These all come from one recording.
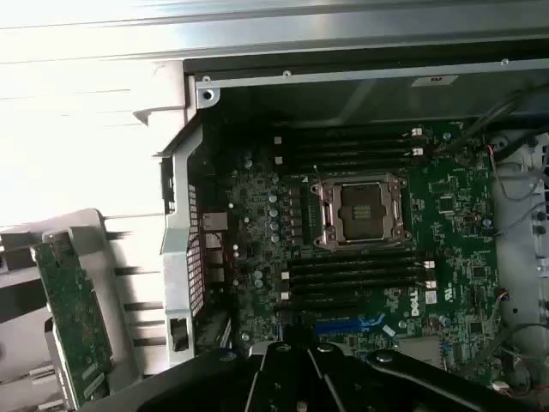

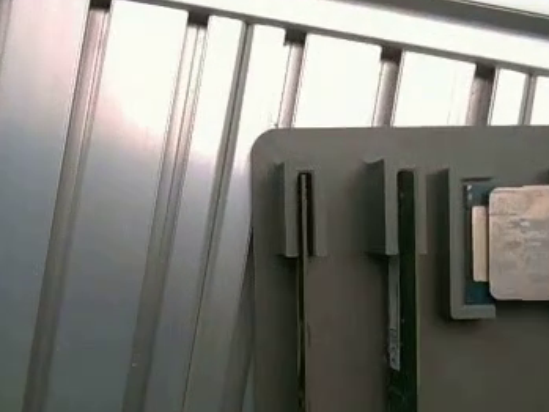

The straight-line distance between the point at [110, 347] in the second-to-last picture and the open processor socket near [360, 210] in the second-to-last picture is 29.9 cm.
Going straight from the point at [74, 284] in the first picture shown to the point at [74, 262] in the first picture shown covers 2.2 cm.
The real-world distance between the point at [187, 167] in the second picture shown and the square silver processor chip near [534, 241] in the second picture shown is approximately 13.6 cm.
